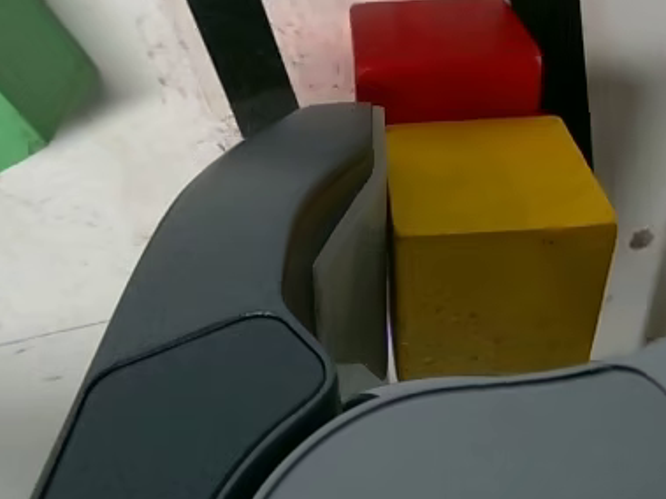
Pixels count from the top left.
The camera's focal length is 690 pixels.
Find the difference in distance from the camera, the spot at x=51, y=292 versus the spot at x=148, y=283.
about 145 mm
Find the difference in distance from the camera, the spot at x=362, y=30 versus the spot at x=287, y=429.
about 89 mm
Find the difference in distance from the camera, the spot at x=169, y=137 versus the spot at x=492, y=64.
about 54 mm
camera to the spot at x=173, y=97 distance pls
about 184 mm
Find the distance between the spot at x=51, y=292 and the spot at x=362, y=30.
about 138 mm
